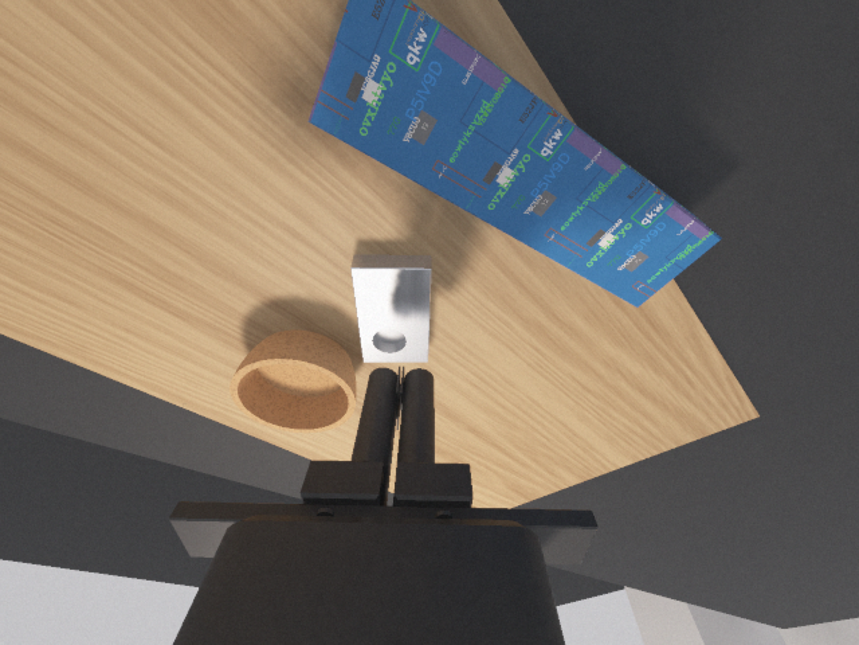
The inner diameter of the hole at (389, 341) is 2 cm.
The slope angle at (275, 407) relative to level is 82 degrees.
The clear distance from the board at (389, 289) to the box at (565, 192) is 4 cm.
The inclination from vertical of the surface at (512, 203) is 90 degrees.
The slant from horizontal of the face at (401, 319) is 0 degrees.
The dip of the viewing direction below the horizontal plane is 48 degrees.
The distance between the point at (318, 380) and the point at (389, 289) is 9 cm.
